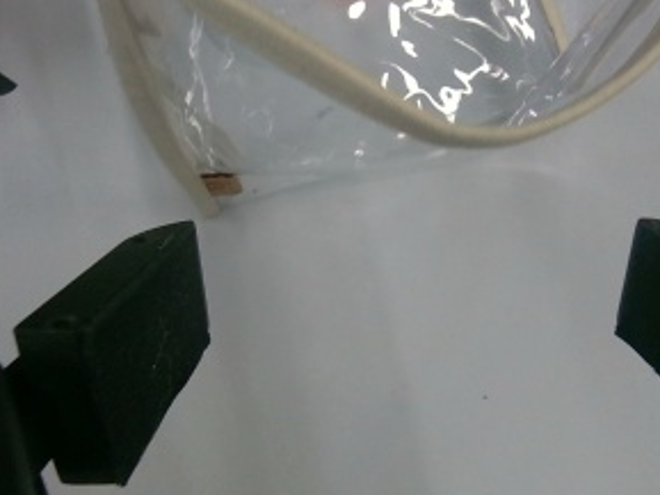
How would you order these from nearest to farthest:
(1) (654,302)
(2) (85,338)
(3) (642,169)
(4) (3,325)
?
(2) (85,338) < (1) (654,302) < (3) (642,169) < (4) (3,325)

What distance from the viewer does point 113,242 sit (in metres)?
0.320

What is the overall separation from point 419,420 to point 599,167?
194mm

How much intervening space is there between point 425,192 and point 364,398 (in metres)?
0.132

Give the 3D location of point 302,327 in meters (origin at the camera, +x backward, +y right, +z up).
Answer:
(-0.306, -0.016, -0.049)

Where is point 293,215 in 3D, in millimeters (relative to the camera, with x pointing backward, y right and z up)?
(-312, -22, 20)

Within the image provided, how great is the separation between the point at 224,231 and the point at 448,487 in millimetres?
207

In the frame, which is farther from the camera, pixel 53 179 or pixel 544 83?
pixel 53 179

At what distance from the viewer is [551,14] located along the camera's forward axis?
0.304m

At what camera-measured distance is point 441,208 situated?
0.998 ft

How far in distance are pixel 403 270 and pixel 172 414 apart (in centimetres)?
16.5

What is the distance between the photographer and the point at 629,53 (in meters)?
0.299

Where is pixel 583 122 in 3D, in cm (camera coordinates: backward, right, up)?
(-30.0, 16.1, 8.0)

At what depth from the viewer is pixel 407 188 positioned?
1.008ft

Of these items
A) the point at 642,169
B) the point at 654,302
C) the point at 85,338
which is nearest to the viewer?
the point at 85,338

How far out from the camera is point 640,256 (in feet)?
0.295

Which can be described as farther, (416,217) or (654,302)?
(416,217)

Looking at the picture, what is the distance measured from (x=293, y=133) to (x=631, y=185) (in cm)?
21.5

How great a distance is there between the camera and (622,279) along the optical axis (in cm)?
29.1

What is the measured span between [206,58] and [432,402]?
259 mm

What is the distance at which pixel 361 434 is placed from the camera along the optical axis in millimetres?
297

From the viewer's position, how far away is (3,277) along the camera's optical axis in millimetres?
325

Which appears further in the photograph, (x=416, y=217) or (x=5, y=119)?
(x=5, y=119)
